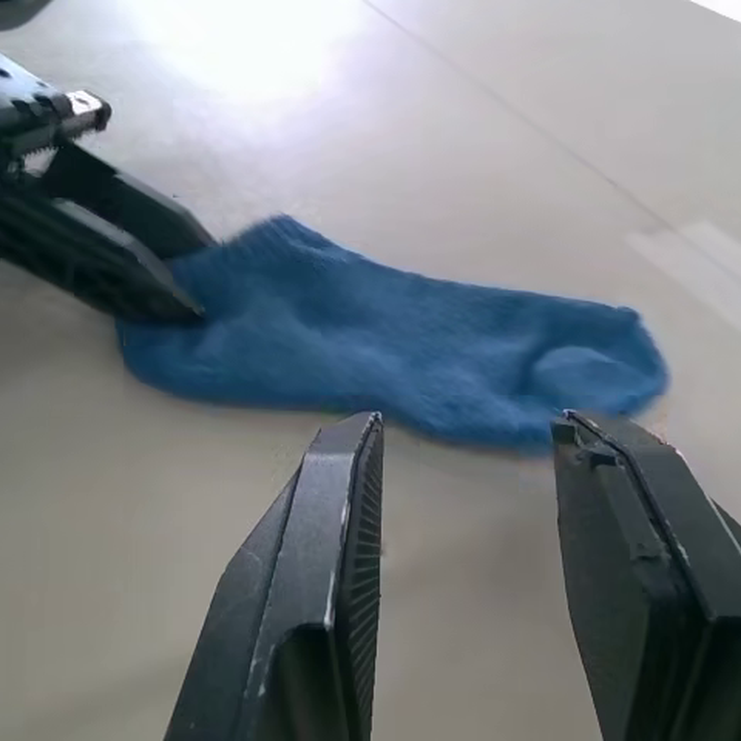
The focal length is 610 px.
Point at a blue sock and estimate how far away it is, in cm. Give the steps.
Position in the image: (312, 328)
Edges: (200, 301), (666, 378)
Apparent size = sqrt((666 - 200)^2 + (378 - 301)^2) = 472 px
Physical size: about 16.0 cm
Depth = focal length * physical size / apparent size = 610 * 16.0 / 472 = 20.7 cm
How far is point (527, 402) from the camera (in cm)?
19.0
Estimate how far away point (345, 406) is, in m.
0.19
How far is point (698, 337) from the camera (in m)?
0.24
